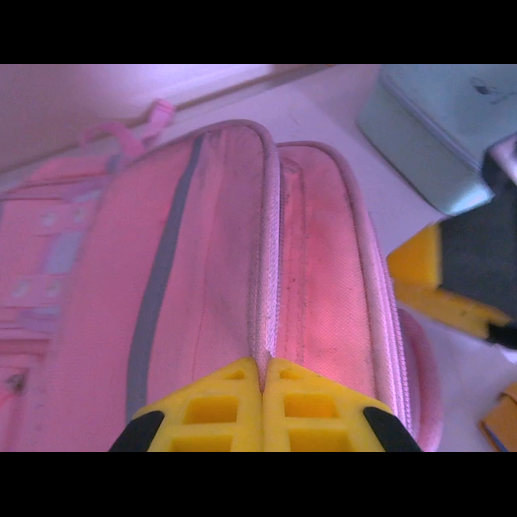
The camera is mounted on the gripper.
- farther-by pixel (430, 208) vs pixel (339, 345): 34.1cm
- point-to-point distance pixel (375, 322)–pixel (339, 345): 1.3cm
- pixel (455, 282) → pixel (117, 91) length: 43.5cm
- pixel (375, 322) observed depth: 10.0cm
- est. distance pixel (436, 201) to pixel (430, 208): 1.4cm
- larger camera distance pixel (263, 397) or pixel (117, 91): pixel (117, 91)
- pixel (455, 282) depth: 14.7cm
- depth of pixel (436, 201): 43.1cm
